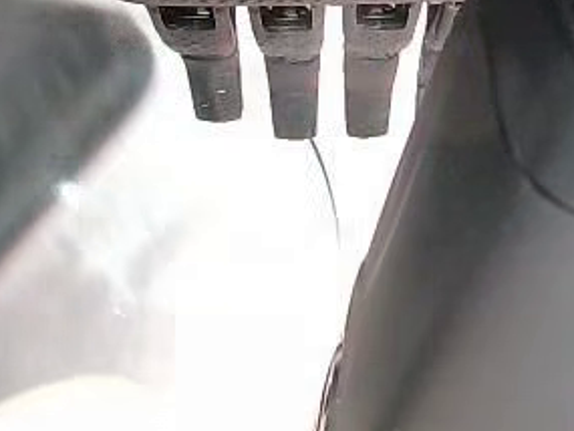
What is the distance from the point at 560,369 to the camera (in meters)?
0.064

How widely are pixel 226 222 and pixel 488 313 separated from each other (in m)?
0.339

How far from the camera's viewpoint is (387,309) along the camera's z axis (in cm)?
7.3

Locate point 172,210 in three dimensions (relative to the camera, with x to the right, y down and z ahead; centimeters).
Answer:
(-6.4, -0.3, 35.2)

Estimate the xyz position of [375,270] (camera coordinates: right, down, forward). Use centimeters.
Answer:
(1.1, 0.7, 7.7)

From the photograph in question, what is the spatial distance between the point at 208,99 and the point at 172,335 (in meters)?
0.230

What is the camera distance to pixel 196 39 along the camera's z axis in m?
0.140

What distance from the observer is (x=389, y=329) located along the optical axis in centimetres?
7.3

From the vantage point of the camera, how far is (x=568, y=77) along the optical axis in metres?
0.048

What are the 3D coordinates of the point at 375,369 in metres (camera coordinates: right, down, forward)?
(0.011, 0.019, 0.077)

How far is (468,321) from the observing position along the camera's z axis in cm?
6.3

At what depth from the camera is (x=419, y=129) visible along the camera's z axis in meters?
0.067

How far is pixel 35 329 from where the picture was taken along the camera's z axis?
289 millimetres

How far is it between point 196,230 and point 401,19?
260mm

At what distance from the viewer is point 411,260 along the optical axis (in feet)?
0.221
